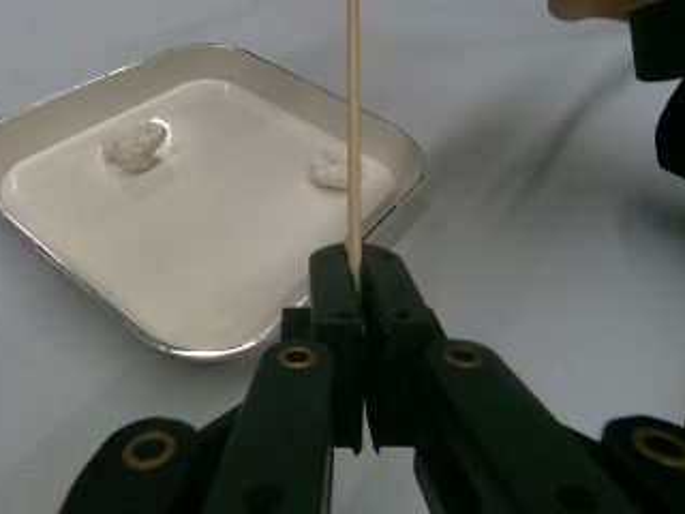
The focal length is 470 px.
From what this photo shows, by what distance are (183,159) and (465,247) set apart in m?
0.133

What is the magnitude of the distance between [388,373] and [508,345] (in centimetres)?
11.6

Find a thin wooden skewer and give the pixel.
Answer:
[354, 138]

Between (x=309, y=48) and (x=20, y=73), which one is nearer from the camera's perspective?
(x=20, y=73)

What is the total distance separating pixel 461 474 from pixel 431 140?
216mm

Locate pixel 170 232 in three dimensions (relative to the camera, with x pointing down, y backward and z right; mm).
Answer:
(-10, -180, -69)

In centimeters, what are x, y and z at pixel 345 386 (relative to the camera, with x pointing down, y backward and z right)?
(2.1, -7.7, 0.0)

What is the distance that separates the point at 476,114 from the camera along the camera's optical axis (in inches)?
11.11

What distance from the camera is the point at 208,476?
0.059 m

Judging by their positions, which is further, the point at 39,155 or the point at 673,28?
the point at 39,155

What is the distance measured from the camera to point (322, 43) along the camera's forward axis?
31.0 cm

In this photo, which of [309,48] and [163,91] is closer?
[163,91]

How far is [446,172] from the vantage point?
240 mm

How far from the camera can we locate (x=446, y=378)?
2.58 inches

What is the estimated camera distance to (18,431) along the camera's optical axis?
0.411 feet

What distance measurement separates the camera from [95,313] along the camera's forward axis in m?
0.153

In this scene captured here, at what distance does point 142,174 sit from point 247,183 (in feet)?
0.151

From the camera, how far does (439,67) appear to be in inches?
12.39
